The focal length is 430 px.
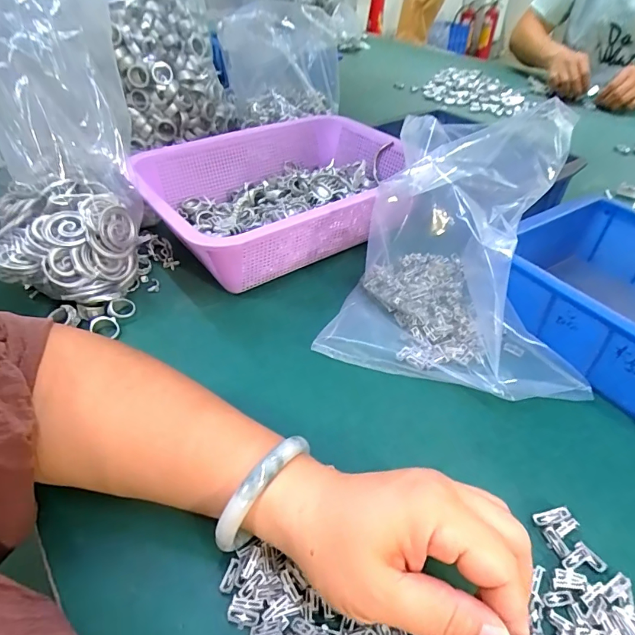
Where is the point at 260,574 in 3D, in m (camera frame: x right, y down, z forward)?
(-0.030, 0.138, 0.231)

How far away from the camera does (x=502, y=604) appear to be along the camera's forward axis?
173 millimetres

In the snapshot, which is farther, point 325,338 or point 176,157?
point 176,157

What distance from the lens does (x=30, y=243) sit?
36.5 centimetres

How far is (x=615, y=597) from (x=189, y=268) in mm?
418

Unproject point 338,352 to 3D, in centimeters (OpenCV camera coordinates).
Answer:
(1.8, 2.9, 35.8)

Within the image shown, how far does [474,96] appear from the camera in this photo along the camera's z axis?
887 millimetres

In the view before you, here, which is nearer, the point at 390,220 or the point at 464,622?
the point at 464,622

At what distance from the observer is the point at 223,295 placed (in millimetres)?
420

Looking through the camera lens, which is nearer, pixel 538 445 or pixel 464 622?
pixel 464 622

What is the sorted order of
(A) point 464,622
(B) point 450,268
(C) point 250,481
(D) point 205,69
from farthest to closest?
1. (D) point 205,69
2. (B) point 450,268
3. (C) point 250,481
4. (A) point 464,622

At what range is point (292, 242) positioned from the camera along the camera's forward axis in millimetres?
407

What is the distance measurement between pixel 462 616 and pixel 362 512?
0.053m

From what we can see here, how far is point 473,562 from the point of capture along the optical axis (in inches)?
6.85

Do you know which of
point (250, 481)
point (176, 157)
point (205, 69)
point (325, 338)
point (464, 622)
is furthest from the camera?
point (205, 69)

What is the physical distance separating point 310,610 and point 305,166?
510 millimetres

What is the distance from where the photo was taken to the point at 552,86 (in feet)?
2.878

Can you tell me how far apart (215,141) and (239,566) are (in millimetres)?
439

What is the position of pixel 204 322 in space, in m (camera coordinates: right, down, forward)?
(-0.102, 0.005, 0.388)

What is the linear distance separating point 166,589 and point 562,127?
41.0 centimetres

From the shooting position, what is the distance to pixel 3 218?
40.9 centimetres

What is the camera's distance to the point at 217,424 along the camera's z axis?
237 millimetres

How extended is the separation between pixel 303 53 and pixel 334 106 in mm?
84
